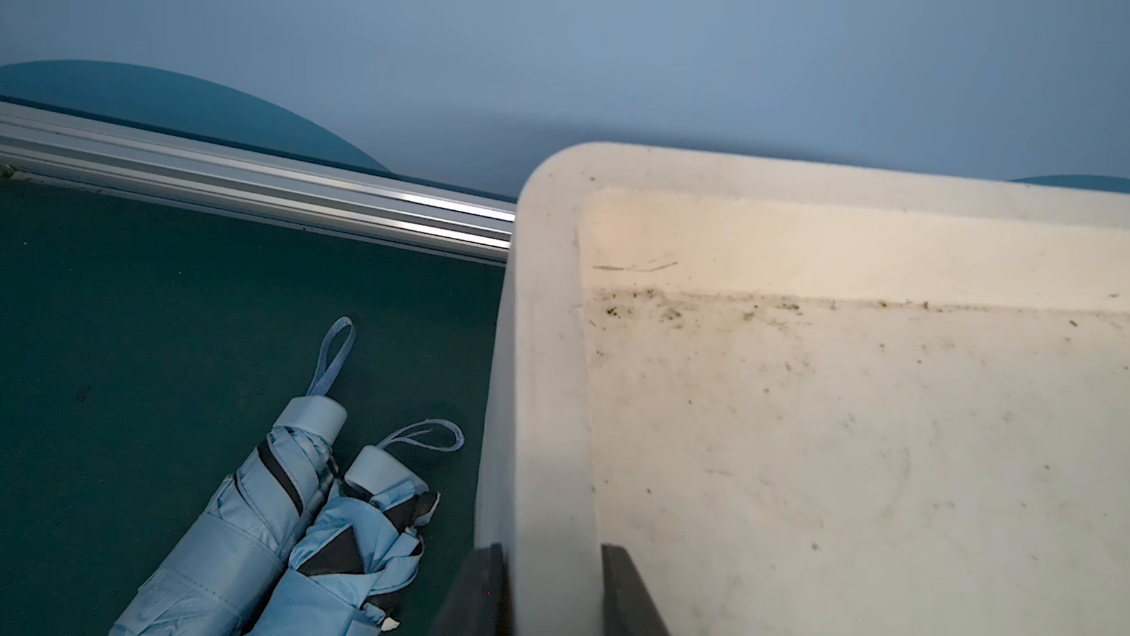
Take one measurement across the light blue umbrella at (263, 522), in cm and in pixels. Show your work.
True span ≈ 5.5 cm
Edges: (218, 489), (294, 544)
Span in pixels = √((294 - 218)² + (544 - 489)²) = 94 px
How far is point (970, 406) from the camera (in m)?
0.144
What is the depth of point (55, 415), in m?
0.310
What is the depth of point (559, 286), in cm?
10.6
